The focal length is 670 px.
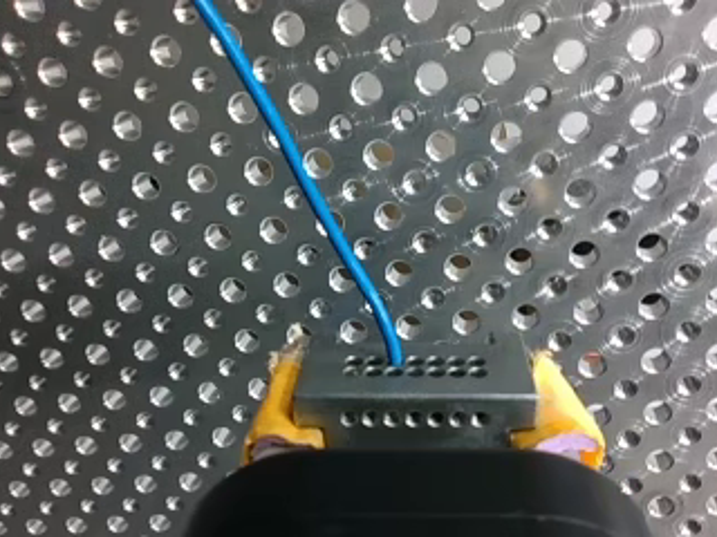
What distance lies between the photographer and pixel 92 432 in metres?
0.278

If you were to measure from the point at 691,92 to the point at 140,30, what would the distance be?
164 millimetres

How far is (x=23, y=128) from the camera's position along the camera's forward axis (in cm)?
23.4

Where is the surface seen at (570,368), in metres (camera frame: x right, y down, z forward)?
(0.072, 0.034, 0.225)

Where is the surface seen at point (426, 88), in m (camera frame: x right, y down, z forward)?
(0.020, -0.054, 0.202)

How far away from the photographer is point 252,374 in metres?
0.252

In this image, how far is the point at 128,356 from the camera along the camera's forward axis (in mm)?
260

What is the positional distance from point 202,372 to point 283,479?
0.184m

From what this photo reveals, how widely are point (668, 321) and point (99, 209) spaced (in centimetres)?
19.4

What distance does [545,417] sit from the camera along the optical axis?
116mm

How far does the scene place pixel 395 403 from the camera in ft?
0.379

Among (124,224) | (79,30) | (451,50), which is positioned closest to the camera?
(451,50)

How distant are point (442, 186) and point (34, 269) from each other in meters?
0.152

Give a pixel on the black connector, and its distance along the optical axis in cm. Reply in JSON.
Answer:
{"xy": [415, 392], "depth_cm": 11.6}

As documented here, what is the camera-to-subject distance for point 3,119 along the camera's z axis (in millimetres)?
235

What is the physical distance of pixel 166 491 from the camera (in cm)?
28.1

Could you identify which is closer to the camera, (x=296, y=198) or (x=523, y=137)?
(x=523, y=137)

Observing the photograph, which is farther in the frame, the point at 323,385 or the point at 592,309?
the point at 592,309
